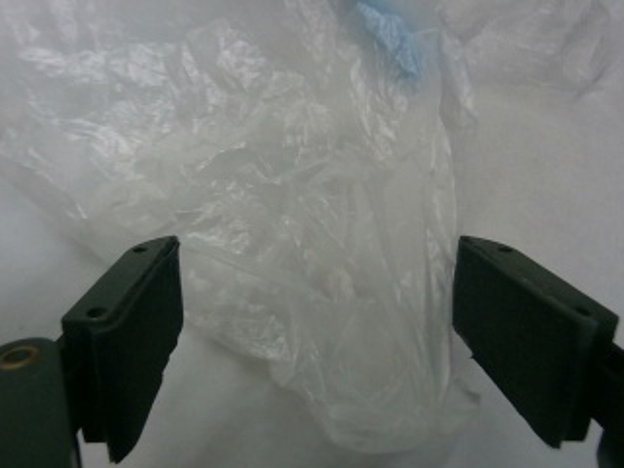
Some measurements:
Query: Along the viewing direction, how far away is pixel (433, 396)?
Result: 9.8 cm
Query: Distance of pixel (433, 396) relative to pixel (387, 197)?
Result: 5.6 cm
Query: Of the two, pixel (394, 373) and pixel (387, 197), which is closest to the camera?
Result: pixel (394, 373)
Query: Pixel (541, 94) — depth?
Result: 16.7 cm
